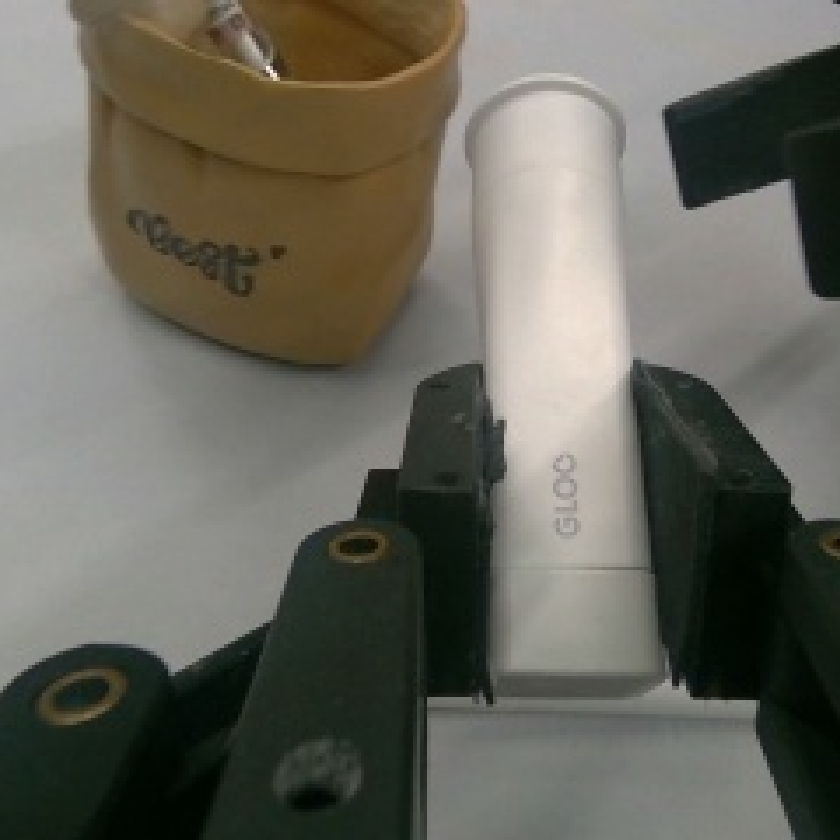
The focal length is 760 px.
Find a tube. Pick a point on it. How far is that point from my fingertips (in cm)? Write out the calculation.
Where the fingertips would meet: pixel (547, 433), depth ~ 11.2 cm
Tube: pixel (561, 393), depth ~ 8.8 cm
Ahead = object depth - fingertip depth = 8.8 - 11.2 = -2.4 cm
Right of the fingertips ~ 0.0 cm
Down from the fingertips ~ -0.5 cm
Distance = sqrt(ahead**2 + right**2 + down**2) = sqrt((-2.4)**2 + 0.0**2 + (-0.5)**2) = 2.5 cm
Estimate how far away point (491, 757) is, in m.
0.143
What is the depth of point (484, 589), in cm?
7.9
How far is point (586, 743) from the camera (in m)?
0.148
